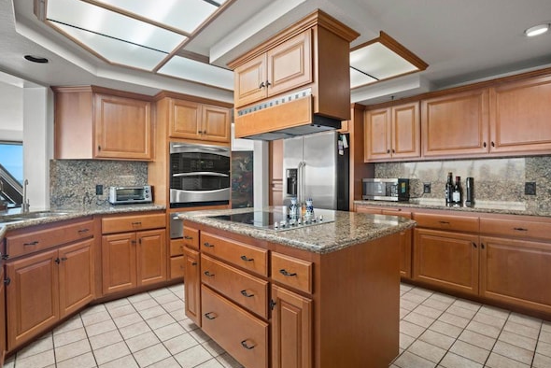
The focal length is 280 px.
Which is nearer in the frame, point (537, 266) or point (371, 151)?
point (537, 266)

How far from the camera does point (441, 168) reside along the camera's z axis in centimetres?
355

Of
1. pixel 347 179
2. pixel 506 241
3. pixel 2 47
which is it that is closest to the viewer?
pixel 2 47

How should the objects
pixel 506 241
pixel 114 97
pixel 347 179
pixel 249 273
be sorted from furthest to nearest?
1. pixel 347 179
2. pixel 114 97
3. pixel 506 241
4. pixel 249 273

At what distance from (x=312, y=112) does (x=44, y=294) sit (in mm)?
2459

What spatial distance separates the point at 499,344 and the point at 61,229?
358 centimetres

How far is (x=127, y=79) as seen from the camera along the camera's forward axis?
2.99 m

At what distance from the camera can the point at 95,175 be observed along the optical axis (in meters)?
3.38

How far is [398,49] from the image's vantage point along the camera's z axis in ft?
8.45

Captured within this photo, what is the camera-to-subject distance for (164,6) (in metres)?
1.88

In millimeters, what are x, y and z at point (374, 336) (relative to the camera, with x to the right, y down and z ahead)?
(566, 878, 1638)

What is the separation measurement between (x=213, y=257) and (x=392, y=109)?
2987 millimetres

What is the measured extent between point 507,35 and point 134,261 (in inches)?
161

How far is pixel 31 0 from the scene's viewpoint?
1.77 meters

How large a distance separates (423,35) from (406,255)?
7.39 feet

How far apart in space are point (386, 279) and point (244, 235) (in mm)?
911

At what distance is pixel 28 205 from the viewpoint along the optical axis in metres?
2.70

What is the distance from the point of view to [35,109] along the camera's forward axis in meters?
2.97

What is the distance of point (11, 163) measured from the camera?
3749 mm

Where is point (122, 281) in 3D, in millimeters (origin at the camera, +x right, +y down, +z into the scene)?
(-1593, 1018, 2979)

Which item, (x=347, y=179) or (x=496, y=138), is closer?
(x=496, y=138)

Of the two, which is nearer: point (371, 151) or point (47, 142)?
point (47, 142)

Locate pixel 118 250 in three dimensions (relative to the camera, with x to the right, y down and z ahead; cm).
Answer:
(-163, 69, 295)
